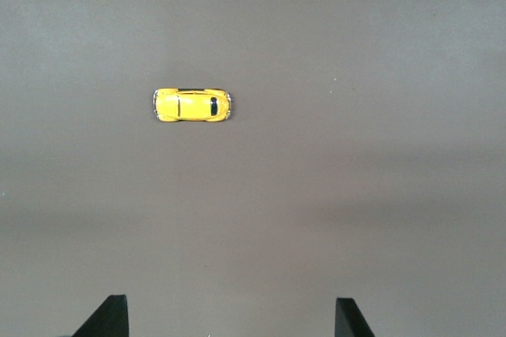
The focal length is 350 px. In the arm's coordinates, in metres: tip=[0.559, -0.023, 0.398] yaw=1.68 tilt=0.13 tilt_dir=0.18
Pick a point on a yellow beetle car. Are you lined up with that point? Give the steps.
Yellow beetle car: at (175, 104)
Where the gripper would land: (245, 153)
Offset right in the picture ≈ -0.098 m
Offset up in the picture ≈ 0.077 m
Picture right, in the arm's axes = (cos(yaw), sin(yaw)) = (cos(1.68), sin(1.68)) = (-0.109, 0.994)
Picture up, in the arm's axes = (-sin(yaw), cos(yaw)) = (-0.994, -0.109)
Move = offset right × picture right + offset up × picture up = -0.098 × (-0.109, 0.994) + 0.077 × (-0.994, -0.109) = (-0.066, -0.106) m
Target = tip + move = (0.559, -0.023) + (-0.066, -0.106) = (0.493, -0.129) m
Length of the move = √((-0.066)² + (-0.106)²) = 0.125 m
Lined up (within 0.02 m)? 0.125 ≥ 0.02, so no
